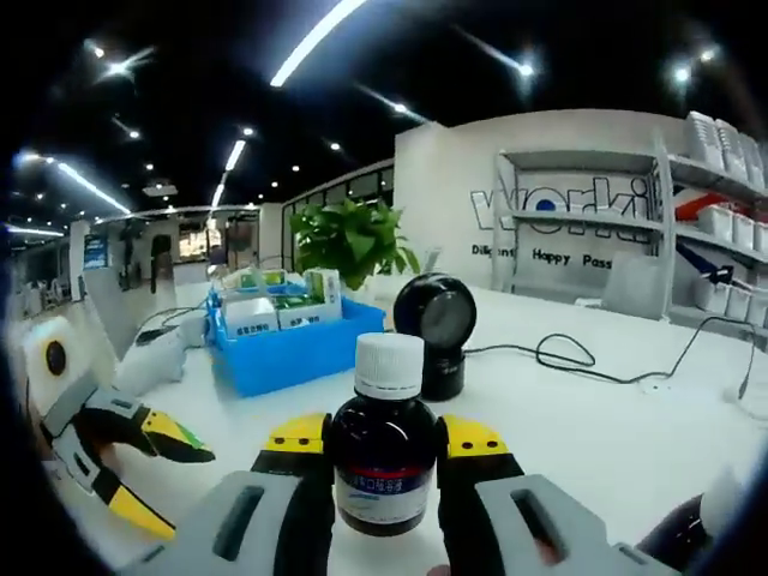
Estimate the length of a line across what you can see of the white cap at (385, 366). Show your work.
Physical span ≈ 2.5 cm
Endpoints: (355, 365), (421, 368)
Apparent span = √((421 − 355)² + (368 − 365)²) = 66 px
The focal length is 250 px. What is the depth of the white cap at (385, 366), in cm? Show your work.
Distance from the camera = focal length × physical span / apparent span = 250 × 2.5 / 66 = 9.5 cm
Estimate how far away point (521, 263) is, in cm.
232.2
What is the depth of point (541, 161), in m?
1.819
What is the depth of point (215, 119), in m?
2.183
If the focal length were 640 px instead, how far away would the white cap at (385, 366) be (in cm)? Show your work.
Distance from the camera = focal length × physical span / apparent span = 640 × 2.5 / 66 = 24.2 cm
